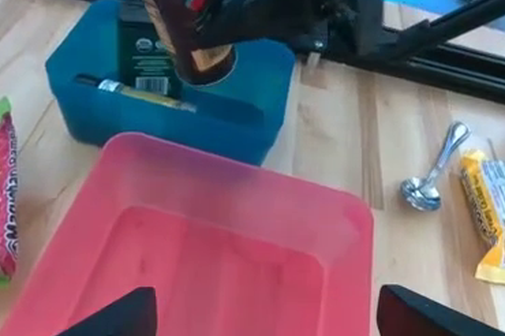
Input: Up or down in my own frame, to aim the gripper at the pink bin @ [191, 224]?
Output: down
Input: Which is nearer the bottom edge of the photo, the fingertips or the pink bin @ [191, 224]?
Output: the fingertips
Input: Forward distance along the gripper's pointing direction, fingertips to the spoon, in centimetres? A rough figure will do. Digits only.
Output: 29
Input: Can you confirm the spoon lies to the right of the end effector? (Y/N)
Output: Y
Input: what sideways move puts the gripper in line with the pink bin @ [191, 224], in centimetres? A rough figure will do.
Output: left by 5
